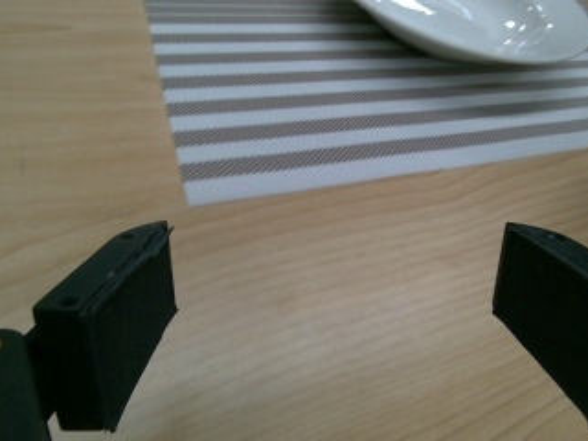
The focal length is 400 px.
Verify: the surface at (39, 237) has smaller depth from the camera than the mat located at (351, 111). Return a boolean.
true
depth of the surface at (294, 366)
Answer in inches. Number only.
5.7
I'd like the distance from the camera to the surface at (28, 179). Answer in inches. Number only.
6.8
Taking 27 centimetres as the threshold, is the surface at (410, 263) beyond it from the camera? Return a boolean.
false
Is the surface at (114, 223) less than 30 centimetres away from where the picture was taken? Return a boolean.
true
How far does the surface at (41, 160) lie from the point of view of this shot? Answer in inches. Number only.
7.0
